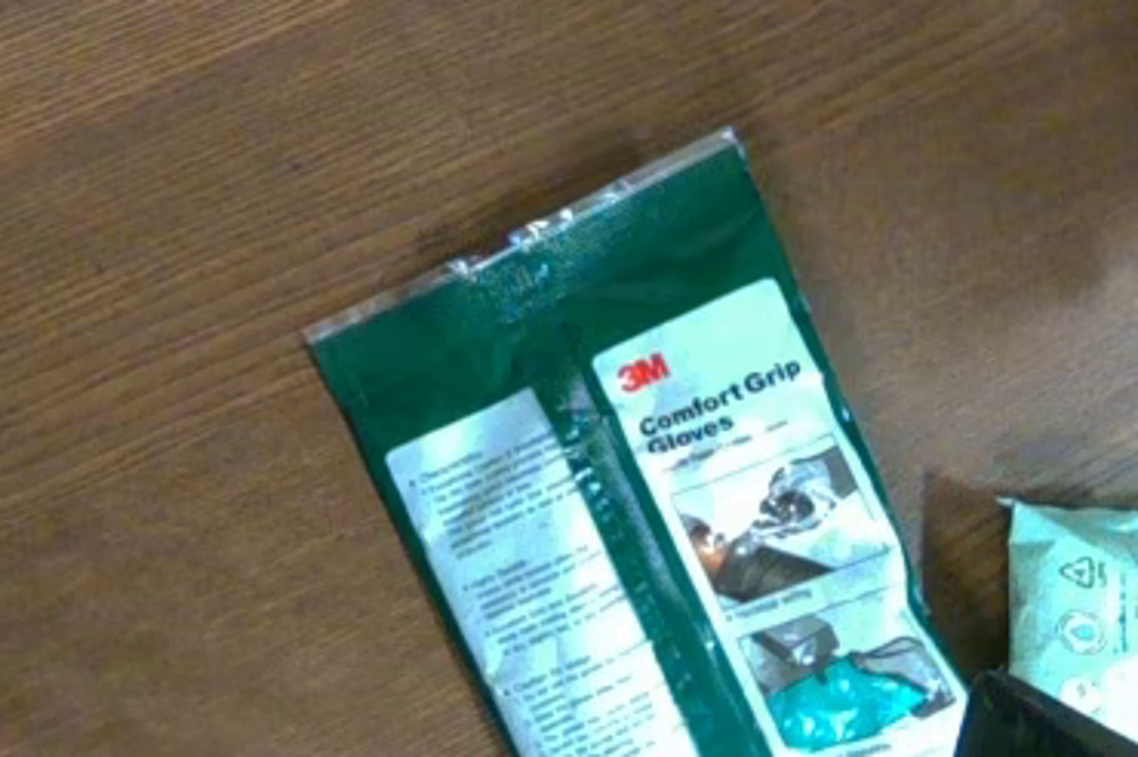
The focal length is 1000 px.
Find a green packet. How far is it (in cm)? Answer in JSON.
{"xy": [622, 466], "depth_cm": 30.1}
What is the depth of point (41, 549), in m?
0.305
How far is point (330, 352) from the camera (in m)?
0.310
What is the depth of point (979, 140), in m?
0.333
